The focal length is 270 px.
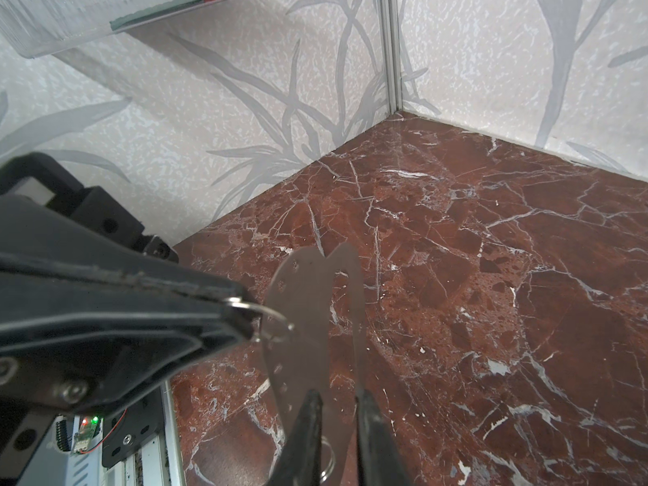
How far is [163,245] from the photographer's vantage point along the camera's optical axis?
0.467ft

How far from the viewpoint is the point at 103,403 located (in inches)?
3.81

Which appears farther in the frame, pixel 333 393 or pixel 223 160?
pixel 223 160

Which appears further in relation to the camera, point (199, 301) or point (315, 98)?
point (315, 98)

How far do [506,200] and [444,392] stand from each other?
30.9 cm

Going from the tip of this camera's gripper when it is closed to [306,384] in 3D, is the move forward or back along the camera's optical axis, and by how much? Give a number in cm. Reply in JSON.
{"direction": "forward", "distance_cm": 5.5}

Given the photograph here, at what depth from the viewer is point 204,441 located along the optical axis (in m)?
0.323

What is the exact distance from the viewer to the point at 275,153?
2.275ft

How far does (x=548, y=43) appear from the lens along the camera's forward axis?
437 mm

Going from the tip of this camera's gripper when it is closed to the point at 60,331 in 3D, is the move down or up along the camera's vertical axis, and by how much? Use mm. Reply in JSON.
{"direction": "up", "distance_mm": 31}

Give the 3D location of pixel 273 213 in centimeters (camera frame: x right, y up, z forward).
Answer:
(-10.6, 5.7, 58.3)

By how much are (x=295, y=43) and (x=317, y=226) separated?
15.24 inches

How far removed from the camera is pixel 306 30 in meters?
0.600

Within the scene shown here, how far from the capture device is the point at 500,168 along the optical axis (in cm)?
48.7

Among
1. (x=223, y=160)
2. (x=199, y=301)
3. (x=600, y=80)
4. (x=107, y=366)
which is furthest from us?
(x=223, y=160)

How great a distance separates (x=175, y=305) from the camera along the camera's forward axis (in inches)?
2.68

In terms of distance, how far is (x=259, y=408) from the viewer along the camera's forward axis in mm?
330

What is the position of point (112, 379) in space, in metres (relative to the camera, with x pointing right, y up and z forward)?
(-0.072, -0.044, 0.096)

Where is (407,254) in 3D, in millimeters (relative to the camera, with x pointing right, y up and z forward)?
(129, -17, 418)

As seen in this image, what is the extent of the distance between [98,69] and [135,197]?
8.45 inches

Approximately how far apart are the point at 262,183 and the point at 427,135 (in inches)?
16.43

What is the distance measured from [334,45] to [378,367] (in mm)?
655

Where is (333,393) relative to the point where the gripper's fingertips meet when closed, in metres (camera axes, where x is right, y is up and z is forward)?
(0.009, -0.112, 0.224)

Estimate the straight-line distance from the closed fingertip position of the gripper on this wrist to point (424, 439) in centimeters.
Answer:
23.5

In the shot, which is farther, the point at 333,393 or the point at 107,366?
the point at 333,393

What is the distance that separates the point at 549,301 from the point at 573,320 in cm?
2.8

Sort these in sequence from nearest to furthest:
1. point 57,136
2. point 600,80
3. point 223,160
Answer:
point 600,80
point 57,136
point 223,160
